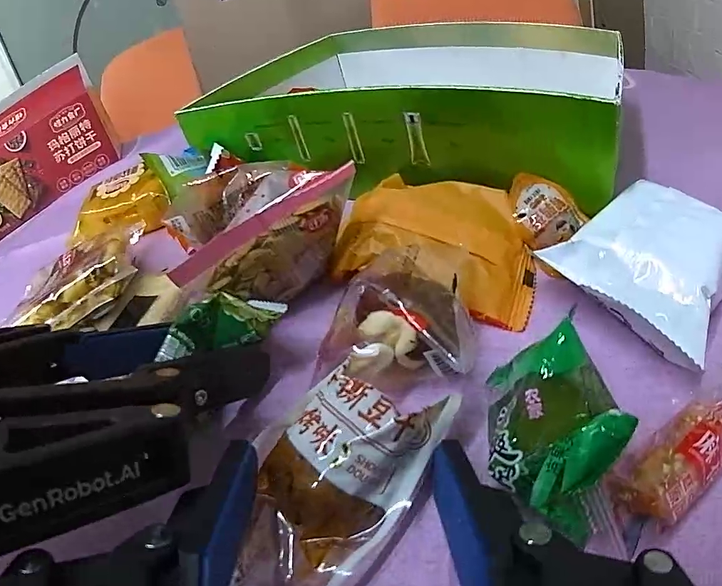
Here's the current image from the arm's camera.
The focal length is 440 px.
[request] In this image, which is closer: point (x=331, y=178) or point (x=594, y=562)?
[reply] Point (x=594, y=562).
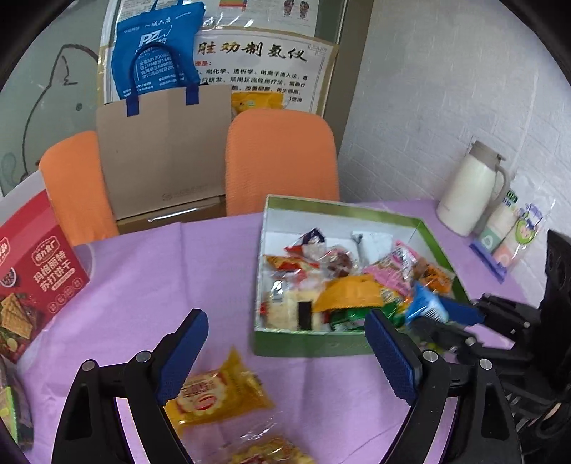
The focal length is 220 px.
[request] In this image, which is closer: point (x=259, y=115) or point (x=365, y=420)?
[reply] Point (x=365, y=420).
